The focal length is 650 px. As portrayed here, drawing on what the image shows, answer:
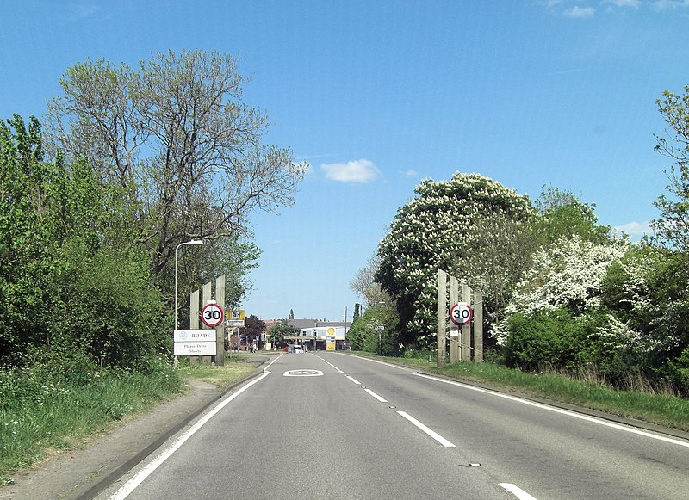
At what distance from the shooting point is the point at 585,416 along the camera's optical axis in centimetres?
1301

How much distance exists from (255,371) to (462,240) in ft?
55.4

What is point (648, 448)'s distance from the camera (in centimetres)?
917

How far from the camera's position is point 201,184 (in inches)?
1341

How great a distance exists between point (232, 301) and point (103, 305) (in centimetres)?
4028

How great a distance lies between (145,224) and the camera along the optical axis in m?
28.1

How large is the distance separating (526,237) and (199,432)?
25868mm

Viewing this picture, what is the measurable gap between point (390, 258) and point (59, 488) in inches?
1649

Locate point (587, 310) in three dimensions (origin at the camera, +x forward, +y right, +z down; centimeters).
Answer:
(2395, 897, 222)

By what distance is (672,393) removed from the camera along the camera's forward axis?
1546 centimetres

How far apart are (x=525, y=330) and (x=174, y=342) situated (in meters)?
12.6

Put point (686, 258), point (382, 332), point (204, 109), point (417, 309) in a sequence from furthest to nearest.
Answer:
1. point (382, 332)
2. point (417, 309)
3. point (204, 109)
4. point (686, 258)

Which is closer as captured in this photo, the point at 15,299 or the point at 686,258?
the point at 15,299

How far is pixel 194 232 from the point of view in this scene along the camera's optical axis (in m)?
34.8

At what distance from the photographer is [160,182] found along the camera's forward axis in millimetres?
32375

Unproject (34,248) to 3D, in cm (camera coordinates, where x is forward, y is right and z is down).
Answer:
(1176, -560, -3)

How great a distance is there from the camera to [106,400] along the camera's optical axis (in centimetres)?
1209

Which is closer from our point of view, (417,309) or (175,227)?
(175,227)

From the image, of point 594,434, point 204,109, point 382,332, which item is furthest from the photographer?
point 382,332

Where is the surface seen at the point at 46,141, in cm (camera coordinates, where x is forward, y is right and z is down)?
(3067, -1408, -512)

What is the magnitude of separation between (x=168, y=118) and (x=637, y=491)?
97.4ft

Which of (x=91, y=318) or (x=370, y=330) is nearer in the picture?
(x=91, y=318)

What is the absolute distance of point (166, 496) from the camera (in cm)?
669
